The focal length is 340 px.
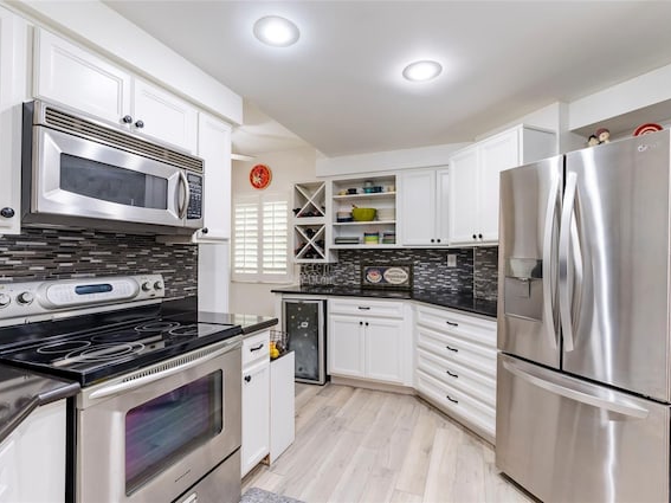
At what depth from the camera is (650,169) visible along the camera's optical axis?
4.53ft

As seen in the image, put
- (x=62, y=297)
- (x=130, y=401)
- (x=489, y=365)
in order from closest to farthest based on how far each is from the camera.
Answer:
(x=130, y=401) → (x=62, y=297) → (x=489, y=365)

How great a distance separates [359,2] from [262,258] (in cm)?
336

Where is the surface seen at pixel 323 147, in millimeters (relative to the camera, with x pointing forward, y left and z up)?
(3464, 120, 1058)

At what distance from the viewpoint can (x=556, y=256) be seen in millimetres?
1654

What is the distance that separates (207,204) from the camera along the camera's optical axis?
6.92 ft

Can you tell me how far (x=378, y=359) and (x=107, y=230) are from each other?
8.05 ft

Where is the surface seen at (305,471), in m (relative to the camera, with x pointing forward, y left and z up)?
(2.05, 0.18, -1.32)

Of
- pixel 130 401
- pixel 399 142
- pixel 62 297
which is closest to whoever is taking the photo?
pixel 130 401

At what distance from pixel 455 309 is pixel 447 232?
0.98m

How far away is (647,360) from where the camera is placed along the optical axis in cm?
138

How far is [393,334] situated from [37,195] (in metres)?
2.73

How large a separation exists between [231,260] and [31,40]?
3480 mm

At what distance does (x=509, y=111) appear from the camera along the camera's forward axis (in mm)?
2596

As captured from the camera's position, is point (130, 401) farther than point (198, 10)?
No

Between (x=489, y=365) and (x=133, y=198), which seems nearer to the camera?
(x=133, y=198)

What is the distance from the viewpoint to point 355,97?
7.89ft

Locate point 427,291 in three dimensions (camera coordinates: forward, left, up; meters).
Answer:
(3.59, -0.97, -0.42)

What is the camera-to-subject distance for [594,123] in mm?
2327

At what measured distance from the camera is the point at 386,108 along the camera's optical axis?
2.58 metres

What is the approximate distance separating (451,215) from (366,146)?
113 centimetres

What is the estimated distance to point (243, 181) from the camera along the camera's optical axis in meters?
4.58

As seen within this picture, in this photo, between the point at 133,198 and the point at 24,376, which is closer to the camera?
the point at 24,376
